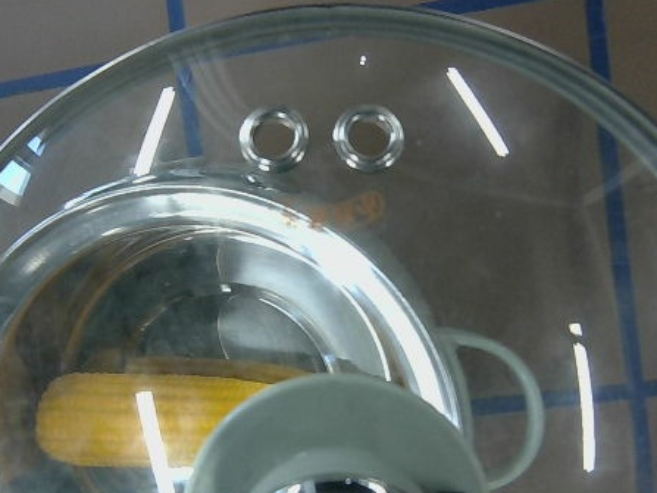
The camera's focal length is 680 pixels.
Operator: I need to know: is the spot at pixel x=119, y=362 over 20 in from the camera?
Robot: no
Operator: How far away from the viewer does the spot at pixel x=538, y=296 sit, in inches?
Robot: 16.6
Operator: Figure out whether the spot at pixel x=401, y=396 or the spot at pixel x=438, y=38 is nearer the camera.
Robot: spot at pixel x=401, y=396
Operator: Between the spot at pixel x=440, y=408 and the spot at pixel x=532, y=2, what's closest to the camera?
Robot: spot at pixel x=440, y=408
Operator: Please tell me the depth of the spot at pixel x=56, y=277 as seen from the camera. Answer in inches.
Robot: 9.2
